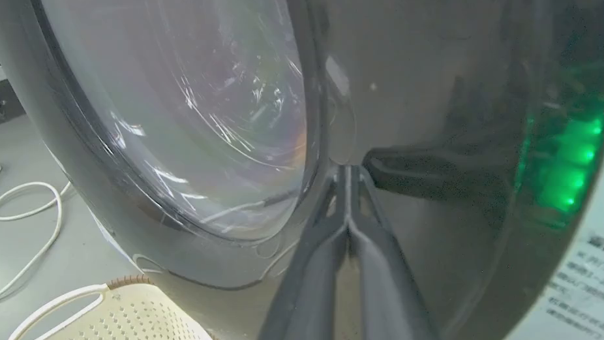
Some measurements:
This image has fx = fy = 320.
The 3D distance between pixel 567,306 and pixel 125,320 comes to 0.54 meters.
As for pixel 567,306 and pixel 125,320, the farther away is pixel 125,320.
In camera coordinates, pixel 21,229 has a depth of 0.71 meters.
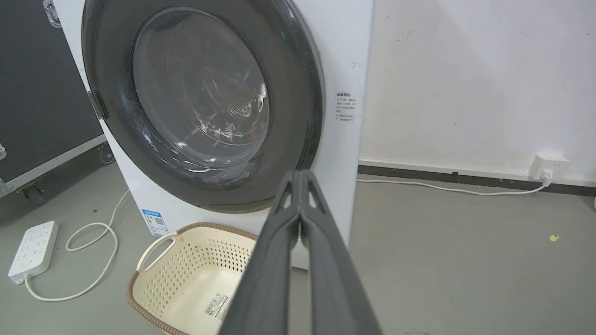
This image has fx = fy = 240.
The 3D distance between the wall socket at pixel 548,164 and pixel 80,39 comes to 1.41 meters.
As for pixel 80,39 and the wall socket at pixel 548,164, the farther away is the wall socket at pixel 548,164.
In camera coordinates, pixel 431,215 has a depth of 0.83 meters.
